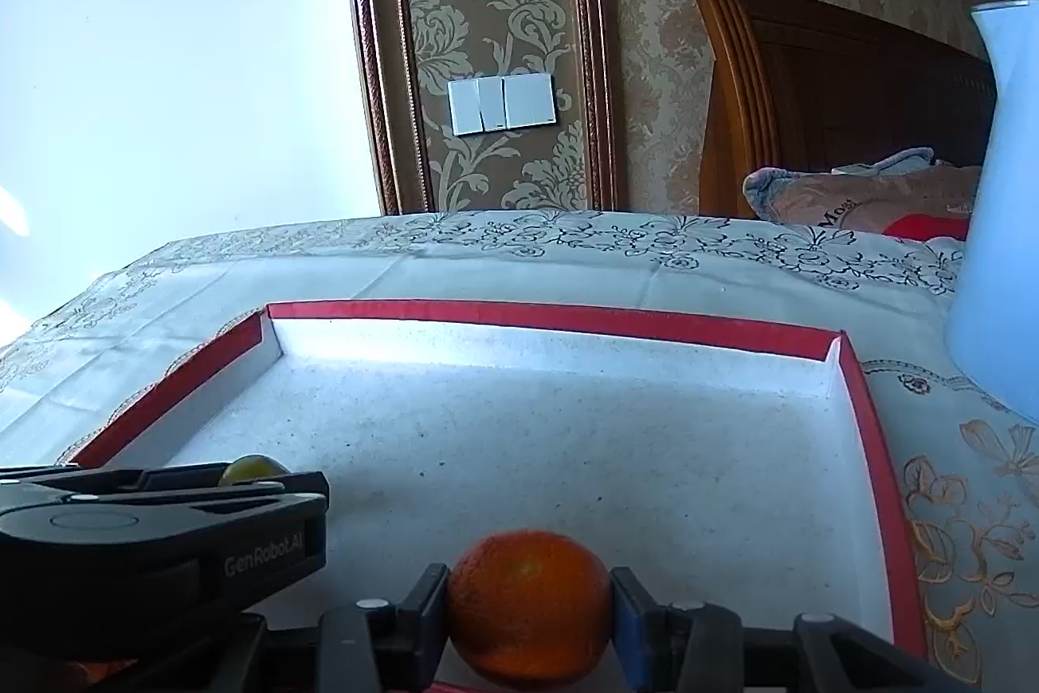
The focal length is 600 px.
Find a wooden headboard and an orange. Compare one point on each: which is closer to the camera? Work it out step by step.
Wooden headboard: pixel (817, 85), depth: about 99.2 cm
Orange: pixel (530, 600), depth: about 11.9 cm
Comparison: 11.9 < 99.2
Closer to the camera: orange
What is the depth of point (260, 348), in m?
0.325
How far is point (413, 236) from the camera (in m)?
0.545
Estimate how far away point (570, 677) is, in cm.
12.1
